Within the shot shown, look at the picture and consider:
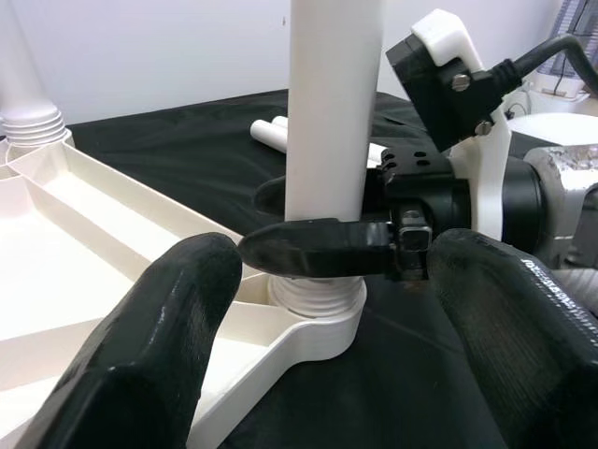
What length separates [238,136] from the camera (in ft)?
1.587

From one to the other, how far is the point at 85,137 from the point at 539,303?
47.5 centimetres

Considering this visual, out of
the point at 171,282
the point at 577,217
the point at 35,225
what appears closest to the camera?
the point at 171,282

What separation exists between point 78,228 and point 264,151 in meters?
0.233

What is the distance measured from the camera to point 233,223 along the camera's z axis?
307mm

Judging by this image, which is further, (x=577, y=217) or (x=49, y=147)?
(x=49, y=147)

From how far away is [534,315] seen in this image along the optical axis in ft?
0.206

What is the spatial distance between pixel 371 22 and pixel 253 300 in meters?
0.148

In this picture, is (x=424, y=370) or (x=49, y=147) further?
(x=49, y=147)

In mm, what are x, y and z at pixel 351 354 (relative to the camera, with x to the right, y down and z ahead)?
(29, 71, 211)

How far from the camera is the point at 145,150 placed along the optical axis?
42.1cm

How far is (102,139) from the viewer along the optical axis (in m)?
0.430

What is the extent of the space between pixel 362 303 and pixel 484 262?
5.13 inches

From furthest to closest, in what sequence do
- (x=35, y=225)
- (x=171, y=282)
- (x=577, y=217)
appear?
(x=35, y=225)
(x=577, y=217)
(x=171, y=282)

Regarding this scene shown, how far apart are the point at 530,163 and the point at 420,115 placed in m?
0.062

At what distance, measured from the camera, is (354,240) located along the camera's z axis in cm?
15.4

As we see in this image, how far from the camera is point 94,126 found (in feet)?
1.494

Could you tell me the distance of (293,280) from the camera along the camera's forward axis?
18.6cm

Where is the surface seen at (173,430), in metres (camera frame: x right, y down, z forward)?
(-0.021, 0.034, 0.063)

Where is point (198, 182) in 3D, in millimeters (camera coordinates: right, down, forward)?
(-97, -41, 366)

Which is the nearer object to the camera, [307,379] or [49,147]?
[307,379]

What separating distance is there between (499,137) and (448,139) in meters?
0.018

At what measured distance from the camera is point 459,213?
0.521ft
